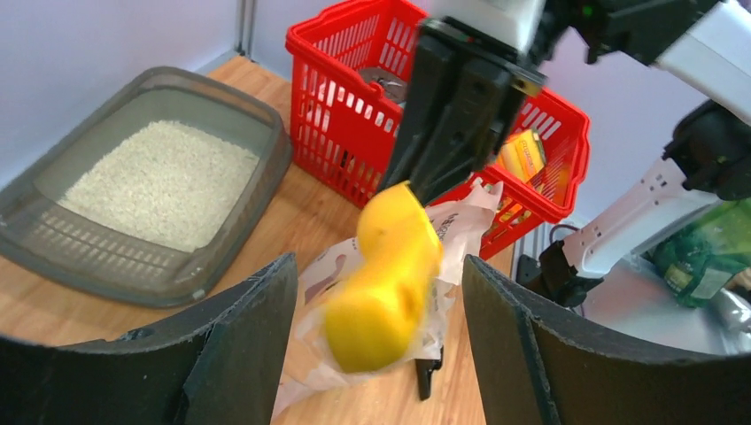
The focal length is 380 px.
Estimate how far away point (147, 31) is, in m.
0.614
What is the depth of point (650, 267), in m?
0.885
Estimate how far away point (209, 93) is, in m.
0.608
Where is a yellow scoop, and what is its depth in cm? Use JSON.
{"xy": [374, 313], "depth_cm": 9.7}
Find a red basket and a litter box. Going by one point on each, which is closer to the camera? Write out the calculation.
Red basket: at (360, 33), depth ~ 68.9 cm
Litter box: at (134, 269), depth ~ 42.0 cm
Depths: 42.0 < 68.9
Closer: litter box
